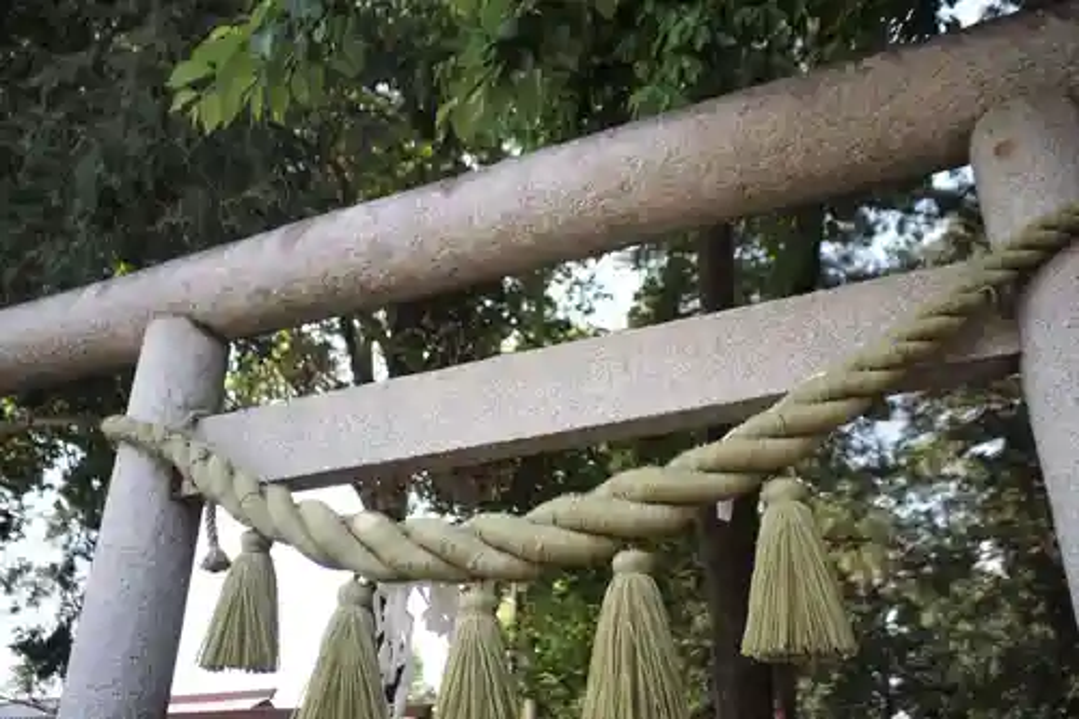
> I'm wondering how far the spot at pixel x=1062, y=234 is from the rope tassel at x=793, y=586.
0.99 metres.
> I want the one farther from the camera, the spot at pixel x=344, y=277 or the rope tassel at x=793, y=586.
The spot at pixel x=344, y=277.
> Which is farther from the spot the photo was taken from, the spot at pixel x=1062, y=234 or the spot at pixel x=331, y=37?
The spot at pixel x=331, y=37.
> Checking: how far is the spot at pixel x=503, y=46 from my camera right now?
4.19 metres.
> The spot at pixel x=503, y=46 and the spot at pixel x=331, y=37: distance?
0.49 metres.
